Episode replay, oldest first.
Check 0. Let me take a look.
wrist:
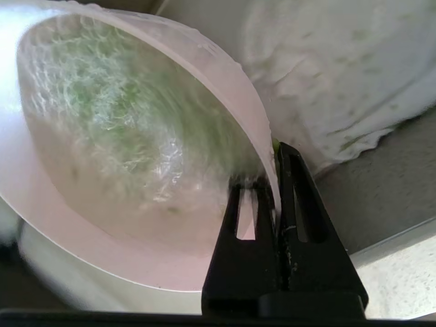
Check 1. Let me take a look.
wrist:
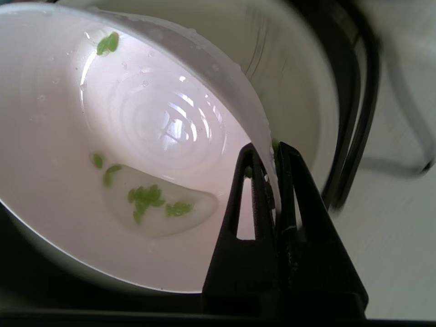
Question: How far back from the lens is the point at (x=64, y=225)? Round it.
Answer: 6 in

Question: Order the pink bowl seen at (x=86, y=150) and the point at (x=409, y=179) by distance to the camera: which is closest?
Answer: The pink bowl seen at (x=86, y=150)

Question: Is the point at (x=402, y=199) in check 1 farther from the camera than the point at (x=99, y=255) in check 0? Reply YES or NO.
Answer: YES

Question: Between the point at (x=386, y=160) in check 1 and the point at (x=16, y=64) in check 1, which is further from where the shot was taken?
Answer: The point at (x=386, y=160) in check 1

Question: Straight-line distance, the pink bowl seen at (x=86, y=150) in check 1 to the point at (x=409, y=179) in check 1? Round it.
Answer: 15 in

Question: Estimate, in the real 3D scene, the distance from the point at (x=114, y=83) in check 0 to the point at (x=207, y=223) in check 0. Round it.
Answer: 3 in

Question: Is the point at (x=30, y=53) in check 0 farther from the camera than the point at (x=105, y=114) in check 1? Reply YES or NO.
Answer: NO

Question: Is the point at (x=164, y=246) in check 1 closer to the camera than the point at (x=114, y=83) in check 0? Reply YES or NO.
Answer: NO

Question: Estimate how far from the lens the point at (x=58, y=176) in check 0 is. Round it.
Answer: 6 in

